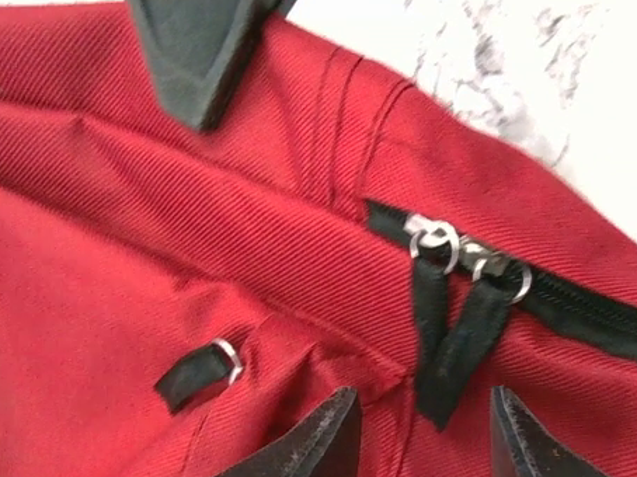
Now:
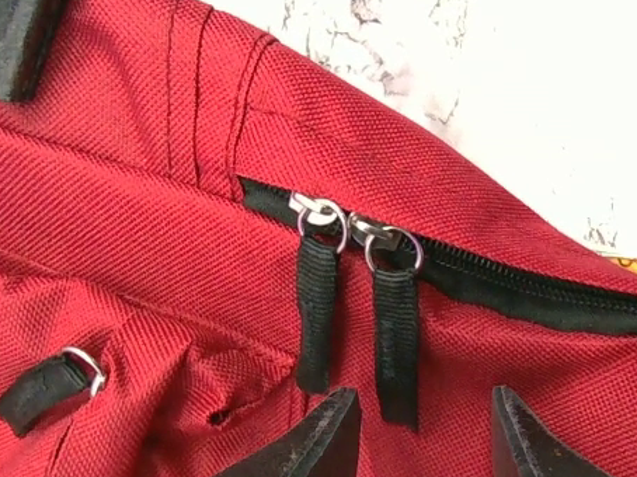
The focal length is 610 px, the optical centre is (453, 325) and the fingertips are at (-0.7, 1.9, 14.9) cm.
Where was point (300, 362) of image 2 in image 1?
[413, 374]
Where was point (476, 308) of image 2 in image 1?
[579, 343]
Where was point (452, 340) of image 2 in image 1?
[551, 368]
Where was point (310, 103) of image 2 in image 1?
[435, 139]
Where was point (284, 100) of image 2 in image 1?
[411, 134]
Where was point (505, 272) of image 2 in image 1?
[603, 304]
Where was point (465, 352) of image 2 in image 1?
[563, 383]
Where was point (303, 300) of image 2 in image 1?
[418, 317]
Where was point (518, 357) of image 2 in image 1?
[618, 392]
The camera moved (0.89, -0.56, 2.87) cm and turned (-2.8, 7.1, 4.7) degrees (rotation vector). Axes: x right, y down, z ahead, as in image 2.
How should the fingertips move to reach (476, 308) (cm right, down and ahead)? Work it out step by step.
Same point in image 1: (579, 343)
Lens distortion: small
With the camera's turn undone = (579, 343) rotated by (2.8, -7.1, -4.7) degrees = (502, 306)
Disparity in x = 502 - 476 = 26 px
Pixels from centre = 502 - 453 = 49 px
Depth = (focal length · move right - pixels from centre · move ahead) / disparity = (610 · 0.89 - 49 · 2.87) / 26 = (542.9 - 140.63) / 26 = 402.27 / 26 = 15.5 cm
Right of the camera = (x - centre x) · depth / focal length = (476 - 453) · 15.5 / 610 = 0.6 cm
Down from the camera = (y - centre y) · depth / focal length = (308 - 325) · 15.5 / 610 = -0.4 cm
From the fingertips = (right, down, depth) - fingertips = (0.6, -0.4, 15.5) - (-0.7, 1.9, 14.9) = (1.3, -2.3, 0.6) cm
Between the fingers? no
